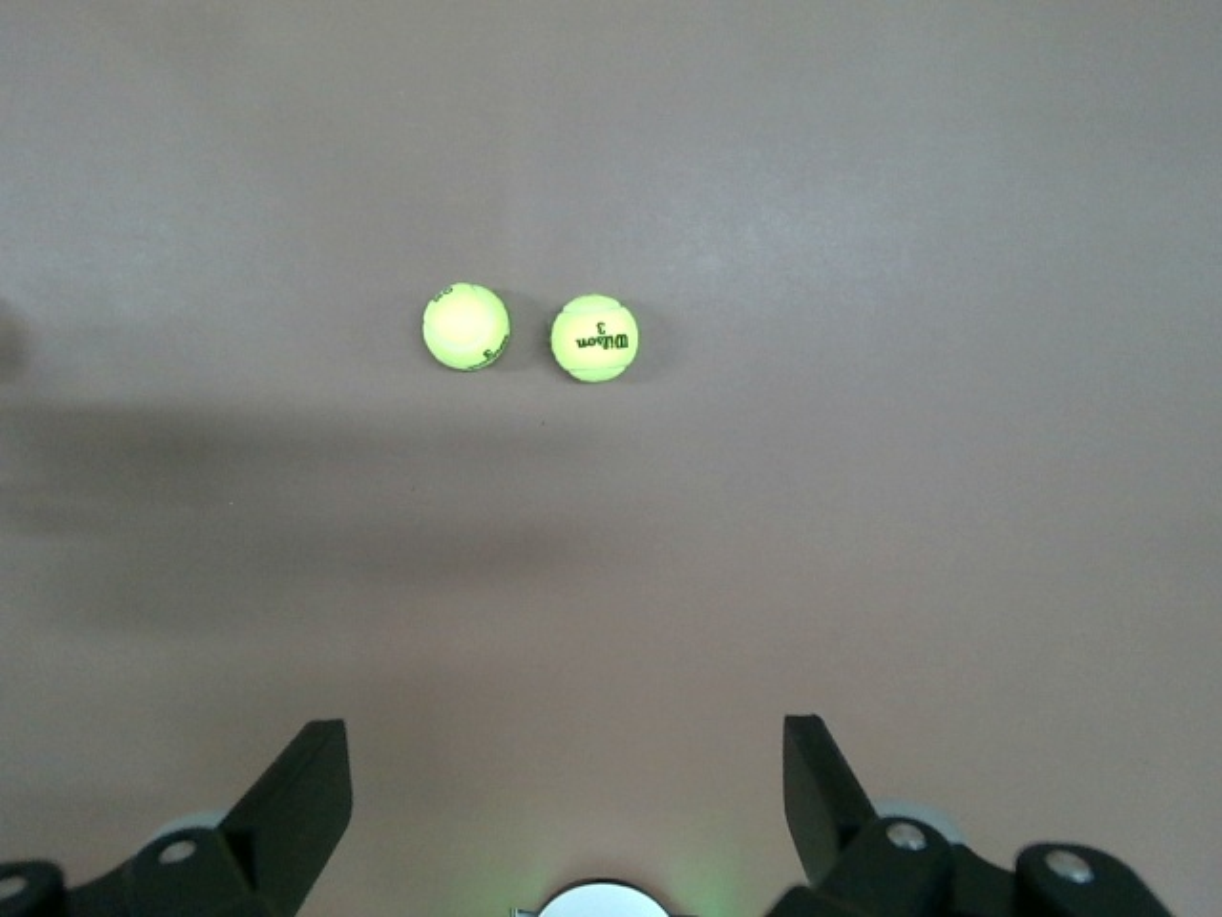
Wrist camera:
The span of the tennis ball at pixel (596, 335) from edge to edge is 6.5 centimeters.
